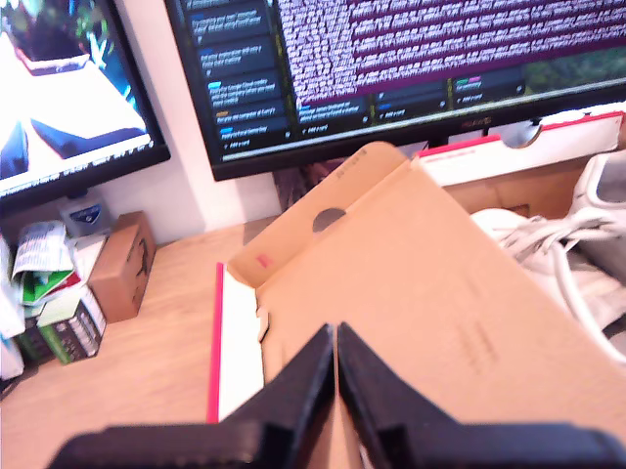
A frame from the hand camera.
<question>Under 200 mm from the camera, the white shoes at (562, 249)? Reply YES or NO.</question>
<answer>NO</answer>
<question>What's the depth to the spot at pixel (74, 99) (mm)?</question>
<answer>429 mm</answer>
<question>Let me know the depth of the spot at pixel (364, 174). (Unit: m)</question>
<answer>0.428 m</answer>
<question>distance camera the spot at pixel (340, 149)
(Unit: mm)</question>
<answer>459 mm</answer>
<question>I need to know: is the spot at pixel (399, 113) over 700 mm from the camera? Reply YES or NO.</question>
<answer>NO</answer>
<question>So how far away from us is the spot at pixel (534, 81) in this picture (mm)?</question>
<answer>449 mm</answer>
